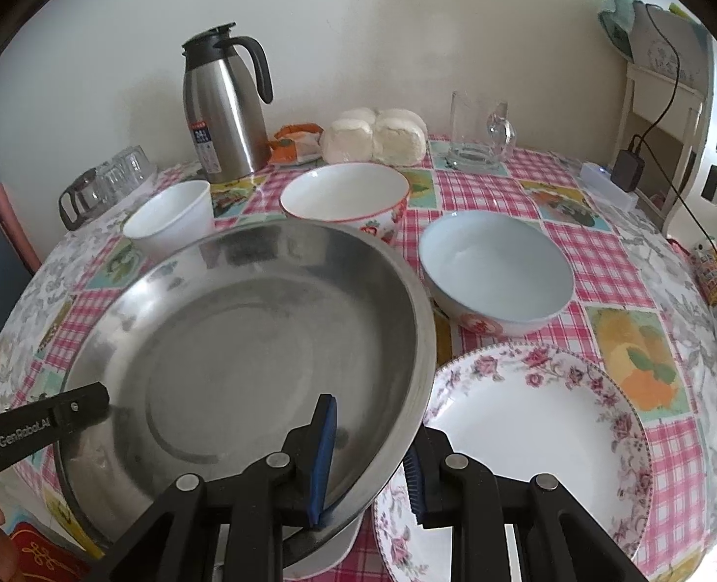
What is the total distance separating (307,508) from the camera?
0.058 m

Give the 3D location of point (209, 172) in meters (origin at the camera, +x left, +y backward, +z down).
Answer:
(0.256, -0.450, -0.211)

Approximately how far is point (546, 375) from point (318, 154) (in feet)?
1.397

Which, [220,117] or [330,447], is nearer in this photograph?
[330,447]

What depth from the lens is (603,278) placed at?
0.794 feet

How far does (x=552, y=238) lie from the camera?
28.7 cm

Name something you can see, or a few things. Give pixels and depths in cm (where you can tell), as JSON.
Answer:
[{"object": "red-rimmed floral bowl", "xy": [343, 194], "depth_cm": 30.0}, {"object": "plain white bowl", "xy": [171, 219]}, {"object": "pale blue bowl", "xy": [497, 272], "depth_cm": 21.7}, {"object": "steel thermos jug", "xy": [220, 110], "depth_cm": 37.4}, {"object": "wide steel basin", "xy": [240, 341], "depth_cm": 17.8}, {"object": "floral plate", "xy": [544, 444], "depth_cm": 14.6}]

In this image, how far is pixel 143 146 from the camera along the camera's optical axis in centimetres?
58.3

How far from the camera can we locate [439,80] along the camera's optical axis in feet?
1.558

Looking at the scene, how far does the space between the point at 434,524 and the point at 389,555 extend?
0.237 feet

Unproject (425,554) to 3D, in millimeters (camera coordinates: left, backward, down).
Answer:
(-34, -107, 133)

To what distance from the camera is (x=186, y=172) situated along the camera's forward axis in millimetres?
536

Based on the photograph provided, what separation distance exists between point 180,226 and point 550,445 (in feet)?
1.215

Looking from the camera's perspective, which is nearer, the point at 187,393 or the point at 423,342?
the point at 423,342

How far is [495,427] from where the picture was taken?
159mm

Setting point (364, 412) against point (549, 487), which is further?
point (364, 412)

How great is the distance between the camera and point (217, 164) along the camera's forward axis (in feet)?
1.420

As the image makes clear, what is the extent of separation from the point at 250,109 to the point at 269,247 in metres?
0.343
